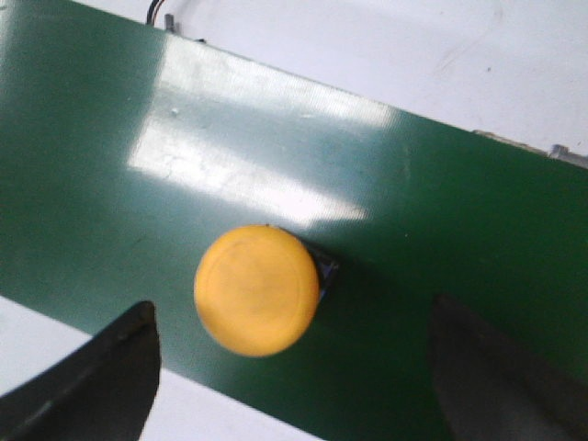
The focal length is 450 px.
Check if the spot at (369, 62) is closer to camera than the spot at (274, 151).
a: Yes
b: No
b: No
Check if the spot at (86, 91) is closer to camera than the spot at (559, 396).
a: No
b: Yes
a: No
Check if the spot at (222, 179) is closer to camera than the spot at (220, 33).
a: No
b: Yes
b: Yes
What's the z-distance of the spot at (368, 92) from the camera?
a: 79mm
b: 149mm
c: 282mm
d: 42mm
c: 282mm
